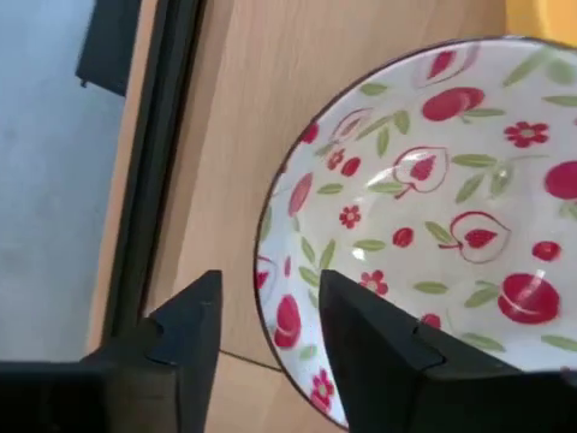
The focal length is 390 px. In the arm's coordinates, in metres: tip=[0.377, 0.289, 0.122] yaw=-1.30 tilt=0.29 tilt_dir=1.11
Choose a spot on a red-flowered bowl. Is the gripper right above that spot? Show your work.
Red-flowered bowl: at (445, 185)
Going straight down, the gripper lands at: (281, 268)
Gap right in the picture ≈ 0.059 m
Gap up in the picture ≈ 0.025 m
Picture right, in the arm's axes = (cos(yaw), sin(yaw)) = (cos(-1.30), sin(-1.30)) = (0.267, -0.964)
Picture up, in the arm's axes = (-sin(yaw), cos(yaw)) = (0.964, 0.267)
Move = gap right × picture right + gap up × picture up = 0.059 × (0.267, -0.964) + 0.025 × (0.964, 0.267) = (0.040, -0.050) m
Target = tip + move = (0.377, 0.289) + (0.040, -0.050) = (0.417, 0.239) m
Length of the move = √(0.040² + (-0.050)²) = 0.064 m
Lined up (within 0.02 m)? 0.064 ≥ 0.02, so no
